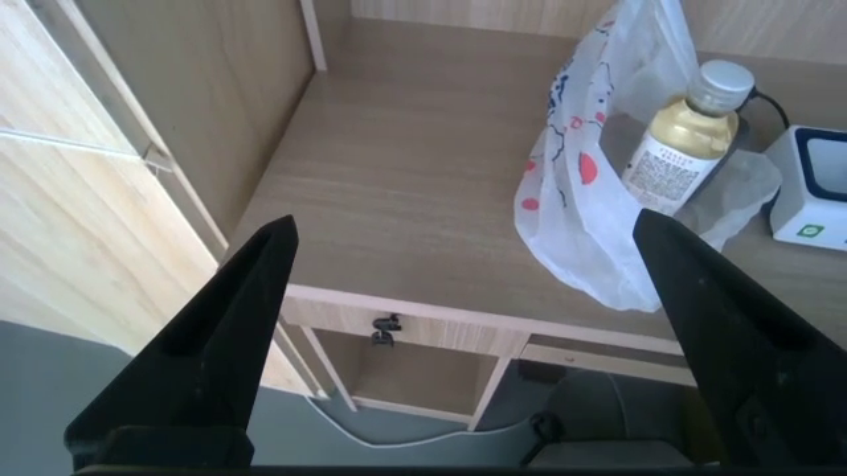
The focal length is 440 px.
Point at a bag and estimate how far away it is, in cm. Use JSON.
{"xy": [572, 242], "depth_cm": 37.6}
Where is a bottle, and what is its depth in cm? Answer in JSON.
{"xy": [692, 130], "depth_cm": 32.5}
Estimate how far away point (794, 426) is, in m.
0.075
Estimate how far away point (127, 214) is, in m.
0.425
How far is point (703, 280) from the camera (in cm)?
9.7
